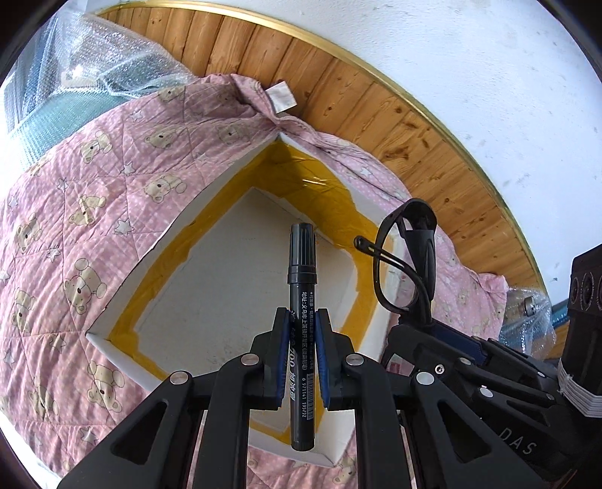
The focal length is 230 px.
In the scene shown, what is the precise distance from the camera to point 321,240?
0.384m

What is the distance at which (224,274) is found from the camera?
288mm

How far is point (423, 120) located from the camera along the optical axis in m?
0.358

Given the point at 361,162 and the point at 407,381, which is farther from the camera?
the point at 361,162

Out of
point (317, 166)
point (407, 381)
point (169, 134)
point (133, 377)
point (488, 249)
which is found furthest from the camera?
point (488, 249)

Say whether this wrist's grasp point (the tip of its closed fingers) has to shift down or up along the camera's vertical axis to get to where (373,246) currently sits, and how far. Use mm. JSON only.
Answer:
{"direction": "up", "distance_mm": 39}

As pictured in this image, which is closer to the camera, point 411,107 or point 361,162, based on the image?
point 411,107

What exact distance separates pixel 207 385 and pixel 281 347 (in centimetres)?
3.4

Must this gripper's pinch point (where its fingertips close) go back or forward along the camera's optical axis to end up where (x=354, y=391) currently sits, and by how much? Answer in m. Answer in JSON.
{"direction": "back", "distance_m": 0.063}

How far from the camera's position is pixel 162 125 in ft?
1.027

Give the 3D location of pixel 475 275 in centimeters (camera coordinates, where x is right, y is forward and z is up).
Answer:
(56.4, 59.1, -6.7)

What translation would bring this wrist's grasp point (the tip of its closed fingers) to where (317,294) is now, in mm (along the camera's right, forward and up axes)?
(25, 207, -24)

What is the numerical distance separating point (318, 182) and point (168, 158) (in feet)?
0.824

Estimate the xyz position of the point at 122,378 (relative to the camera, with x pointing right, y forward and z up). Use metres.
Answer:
(-0.206, 0.177, -0.143)

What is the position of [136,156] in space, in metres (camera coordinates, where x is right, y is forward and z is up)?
(-0.267, 0.279, 0.160)

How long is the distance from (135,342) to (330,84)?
1.736 feet

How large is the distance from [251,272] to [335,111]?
37.1cm

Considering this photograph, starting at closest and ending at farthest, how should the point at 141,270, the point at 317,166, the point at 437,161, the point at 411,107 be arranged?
1. the point at 141,270
2. the point at 317,166
3. the point at 411,107
4. the point at 437,161

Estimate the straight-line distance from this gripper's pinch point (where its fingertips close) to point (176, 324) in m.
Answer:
0.185

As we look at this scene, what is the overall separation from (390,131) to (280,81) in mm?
260

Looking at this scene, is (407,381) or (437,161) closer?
(407,381)

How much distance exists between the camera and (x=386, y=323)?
0.706 ft

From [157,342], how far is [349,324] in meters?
0.239

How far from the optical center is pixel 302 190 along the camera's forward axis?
1.088 ft

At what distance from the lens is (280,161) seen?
11.98 inches

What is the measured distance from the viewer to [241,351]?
10.20 inches

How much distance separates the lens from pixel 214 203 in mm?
242
